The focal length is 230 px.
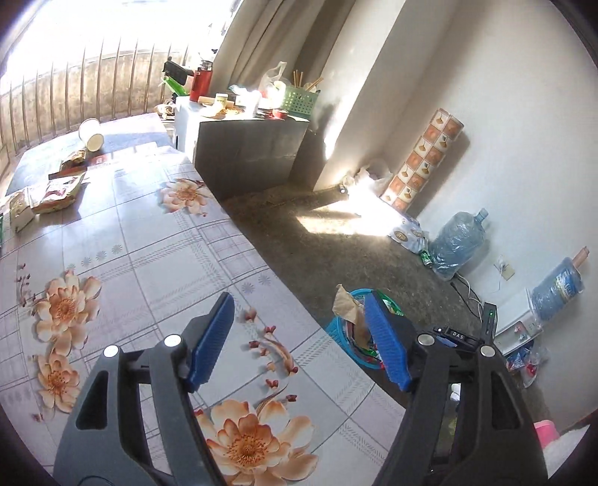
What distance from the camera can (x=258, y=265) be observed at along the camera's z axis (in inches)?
11.05

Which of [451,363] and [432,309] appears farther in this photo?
[432,309]

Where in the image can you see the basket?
(336, 333)

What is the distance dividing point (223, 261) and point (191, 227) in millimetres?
71

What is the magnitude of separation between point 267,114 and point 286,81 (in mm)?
205

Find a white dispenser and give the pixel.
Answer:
[520, 322]

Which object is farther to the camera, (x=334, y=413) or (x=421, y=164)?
(x=421, y=164)

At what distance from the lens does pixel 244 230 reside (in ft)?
3.120

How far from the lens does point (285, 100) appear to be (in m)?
0.909

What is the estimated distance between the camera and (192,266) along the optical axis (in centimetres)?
24.6

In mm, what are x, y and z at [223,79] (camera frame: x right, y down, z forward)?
(-365, -747, 852)

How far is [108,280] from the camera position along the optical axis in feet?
0.620

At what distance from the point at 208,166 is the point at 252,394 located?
856 millimetres

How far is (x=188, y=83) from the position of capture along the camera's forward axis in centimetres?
107.3

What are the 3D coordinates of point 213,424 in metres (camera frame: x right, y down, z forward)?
(-0.077, 0.166, 0.142)

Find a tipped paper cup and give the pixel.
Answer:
[92, 137]

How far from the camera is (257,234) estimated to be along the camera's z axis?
3.177 feet

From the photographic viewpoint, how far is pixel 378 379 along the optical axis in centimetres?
67.2

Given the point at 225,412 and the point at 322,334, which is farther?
the point at 322,334

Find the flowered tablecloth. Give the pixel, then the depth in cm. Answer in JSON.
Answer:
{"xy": [131, 262], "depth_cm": 21.7}

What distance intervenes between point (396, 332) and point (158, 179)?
389mm
